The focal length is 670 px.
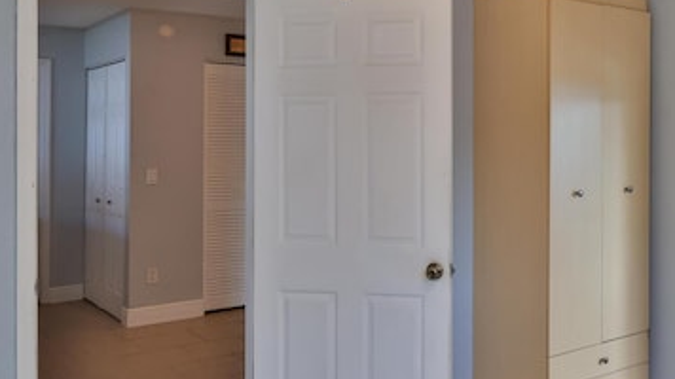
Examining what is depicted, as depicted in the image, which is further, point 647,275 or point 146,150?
point 146,150

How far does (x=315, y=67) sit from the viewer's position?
2813mm

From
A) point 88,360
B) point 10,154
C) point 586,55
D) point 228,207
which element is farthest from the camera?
point 228,207

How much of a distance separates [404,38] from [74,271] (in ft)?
15.6

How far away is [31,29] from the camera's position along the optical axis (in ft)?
8.25

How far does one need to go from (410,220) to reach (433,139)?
13.7 inches

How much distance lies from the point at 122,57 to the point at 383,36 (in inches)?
136

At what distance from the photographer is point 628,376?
11.2 feet

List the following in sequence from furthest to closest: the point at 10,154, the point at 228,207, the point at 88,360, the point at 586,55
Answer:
the point at 228,207 → the point at 88,360 → the point at 586,55 → the point at 10,154

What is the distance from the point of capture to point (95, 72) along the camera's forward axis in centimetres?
621

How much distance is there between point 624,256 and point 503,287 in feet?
2.19

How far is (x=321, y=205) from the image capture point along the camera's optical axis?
2851mm

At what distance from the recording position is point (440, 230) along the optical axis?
275 centimetres

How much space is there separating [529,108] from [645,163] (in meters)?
0.82

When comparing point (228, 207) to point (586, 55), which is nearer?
point (586, 55)

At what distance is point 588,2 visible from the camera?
10.2 ft

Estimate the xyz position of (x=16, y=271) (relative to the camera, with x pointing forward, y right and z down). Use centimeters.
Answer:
(256, -109, 27)

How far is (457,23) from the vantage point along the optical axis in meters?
3.40

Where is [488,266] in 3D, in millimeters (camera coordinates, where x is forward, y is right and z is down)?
(3435, 781, 397)

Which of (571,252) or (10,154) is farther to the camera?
(571,252)

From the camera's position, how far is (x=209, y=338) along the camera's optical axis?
203 inches

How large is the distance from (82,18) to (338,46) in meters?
3.72

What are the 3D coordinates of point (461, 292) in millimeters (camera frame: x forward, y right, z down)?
(3505, 653, 538)
